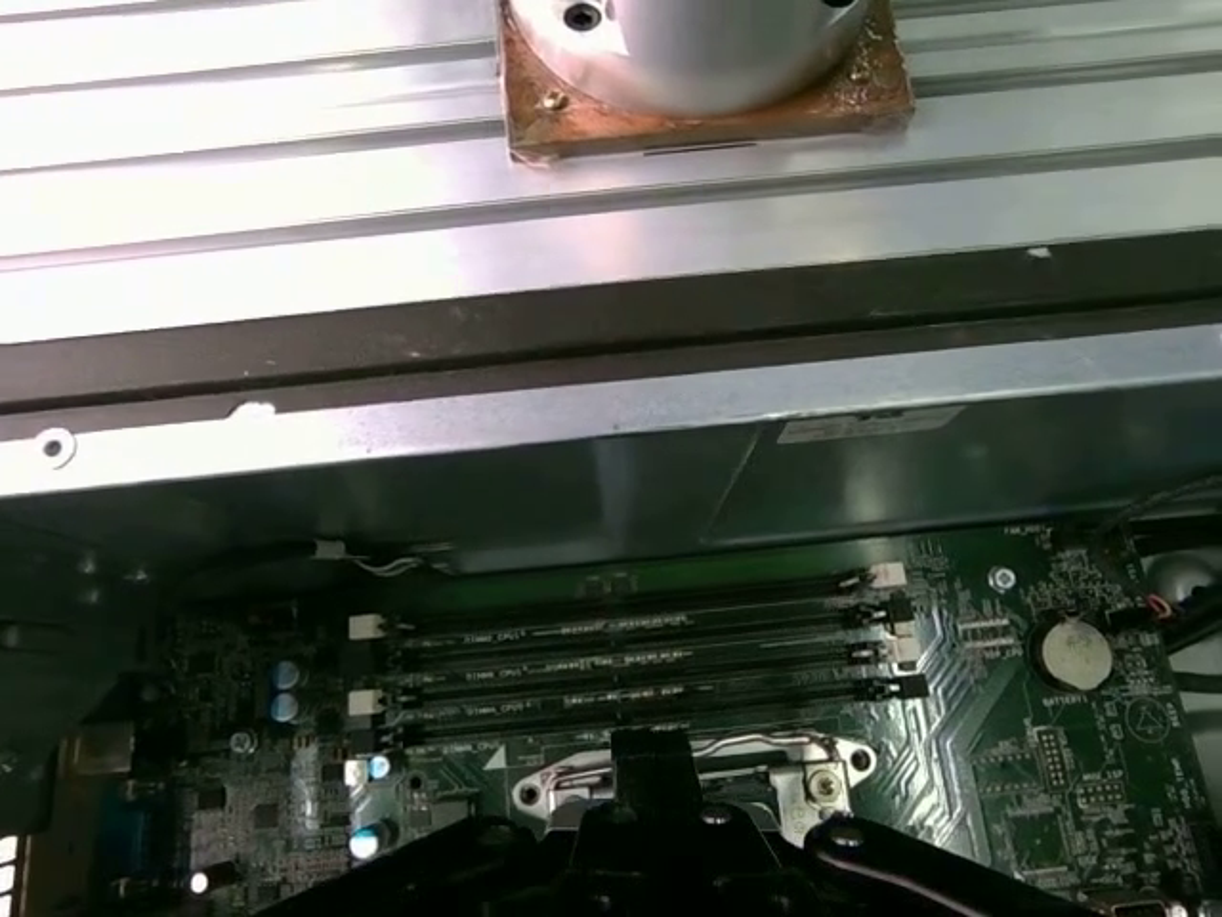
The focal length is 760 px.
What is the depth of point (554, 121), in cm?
29.0
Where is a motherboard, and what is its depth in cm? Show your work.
Pixel: (1012, 730)
Edges: (160, 729), (1181, 709)
Span in the image = sqrt((1181 - 160)**2 + (729 - 709)**2) = 1021 px
True span ~ 29.5 cm
Depth = focal length * true span / span in the image = 760 * 29.5 / 1021 = 22.0 cm
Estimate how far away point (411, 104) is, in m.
0.303
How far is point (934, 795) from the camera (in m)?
0.211
